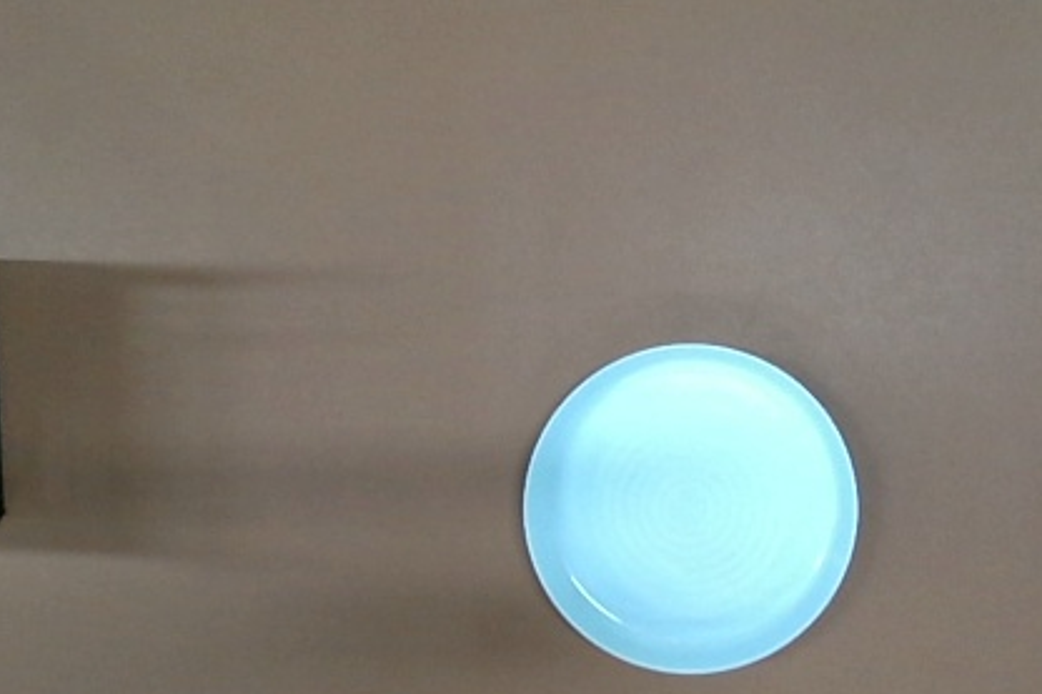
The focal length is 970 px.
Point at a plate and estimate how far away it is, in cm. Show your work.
Location: (692, 477)
Opposite edges: (524, 508), (857, 508)
Size in pixels = 857 - 524 = 333 px
Actual size ≈ 18.5 cm
Depth = focal length * actual size / size in pixels = 970 * 18.5 / 333 = 53.9 cm
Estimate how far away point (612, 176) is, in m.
0.531
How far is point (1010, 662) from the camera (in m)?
0.550
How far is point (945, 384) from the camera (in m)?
0.533
